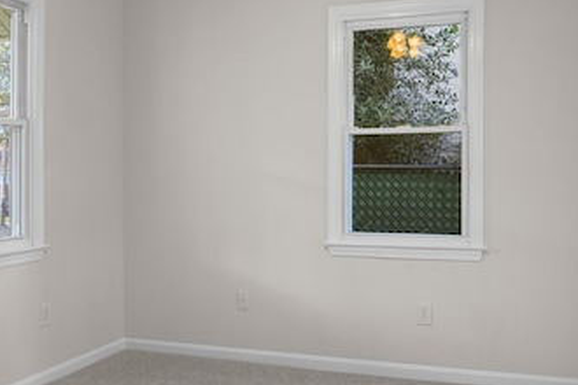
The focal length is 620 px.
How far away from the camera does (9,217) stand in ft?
11.7

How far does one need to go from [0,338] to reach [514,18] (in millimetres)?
3322

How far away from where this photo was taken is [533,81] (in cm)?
342

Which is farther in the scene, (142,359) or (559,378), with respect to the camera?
(142,359)

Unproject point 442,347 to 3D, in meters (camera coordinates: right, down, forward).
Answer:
(0.90, 0.91, 3.67)

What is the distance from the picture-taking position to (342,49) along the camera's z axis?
3.80 meters

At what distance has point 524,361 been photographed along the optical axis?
3.53m

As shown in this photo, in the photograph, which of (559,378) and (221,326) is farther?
(221,326)

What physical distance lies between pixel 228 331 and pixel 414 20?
2315mm

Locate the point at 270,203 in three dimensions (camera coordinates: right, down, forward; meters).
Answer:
(-0.12, 0.07, 3.99)

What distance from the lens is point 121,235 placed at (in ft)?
14.3

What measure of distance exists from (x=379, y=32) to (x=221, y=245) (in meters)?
1.71

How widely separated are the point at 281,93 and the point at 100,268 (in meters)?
1.66

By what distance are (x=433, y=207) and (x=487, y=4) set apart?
1.23m

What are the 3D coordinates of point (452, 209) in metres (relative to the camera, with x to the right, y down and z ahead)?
(0.99, 0.10, 3.70)

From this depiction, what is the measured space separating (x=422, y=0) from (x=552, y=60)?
815 mm

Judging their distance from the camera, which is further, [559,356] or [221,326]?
[221,326]

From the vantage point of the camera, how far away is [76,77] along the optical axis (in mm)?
3876

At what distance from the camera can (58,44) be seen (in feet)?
12.2

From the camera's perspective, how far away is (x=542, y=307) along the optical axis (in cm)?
348

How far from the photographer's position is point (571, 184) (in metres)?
3.39
